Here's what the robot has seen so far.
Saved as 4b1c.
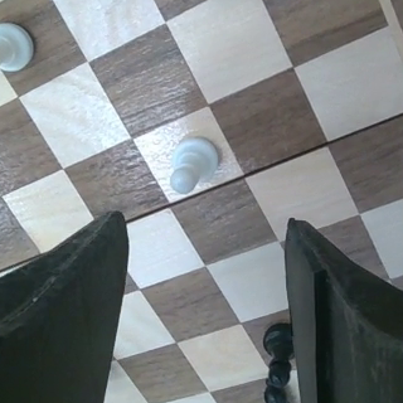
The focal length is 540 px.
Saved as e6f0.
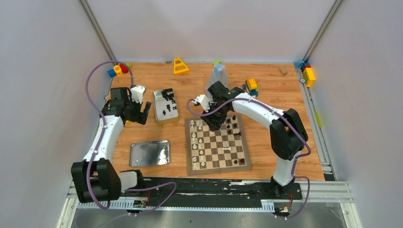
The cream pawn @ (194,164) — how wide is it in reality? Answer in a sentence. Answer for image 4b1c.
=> I'd say 16 millimetres.
